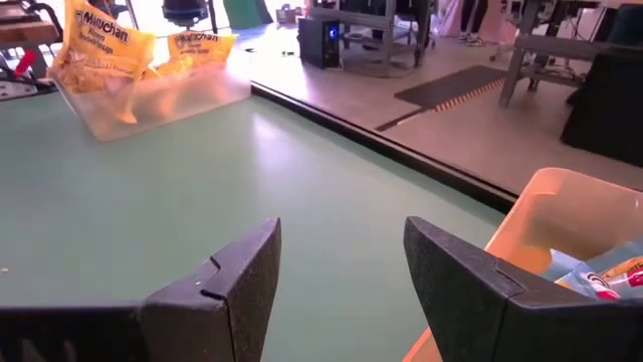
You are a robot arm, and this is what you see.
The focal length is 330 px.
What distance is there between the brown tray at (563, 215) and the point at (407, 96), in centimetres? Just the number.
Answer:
269.6
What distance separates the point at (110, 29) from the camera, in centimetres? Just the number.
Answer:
39.9
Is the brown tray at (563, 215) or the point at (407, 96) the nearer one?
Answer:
brown tray at (563, 215)
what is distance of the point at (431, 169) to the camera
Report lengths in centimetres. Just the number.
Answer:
34.4
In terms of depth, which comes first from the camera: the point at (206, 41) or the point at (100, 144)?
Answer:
point at (100, 144)
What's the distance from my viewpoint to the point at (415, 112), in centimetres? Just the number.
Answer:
249.4
